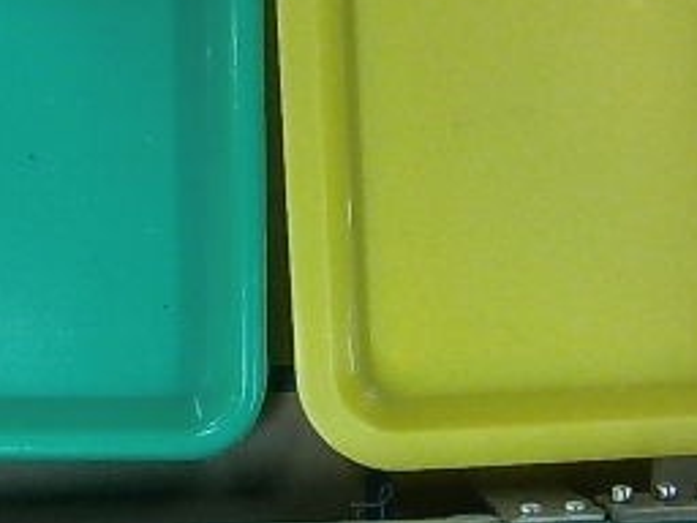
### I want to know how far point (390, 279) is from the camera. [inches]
Roughly 19 in.

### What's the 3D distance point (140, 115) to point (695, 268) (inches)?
Roughly 9 in.

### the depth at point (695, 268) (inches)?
Roughly 19 in.

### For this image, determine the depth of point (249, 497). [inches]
Roughly 19 in.

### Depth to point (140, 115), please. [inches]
Roughly 19 in.

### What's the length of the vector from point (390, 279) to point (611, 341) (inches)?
Roughly 3 in.

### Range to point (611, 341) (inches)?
Roughly 19 in.

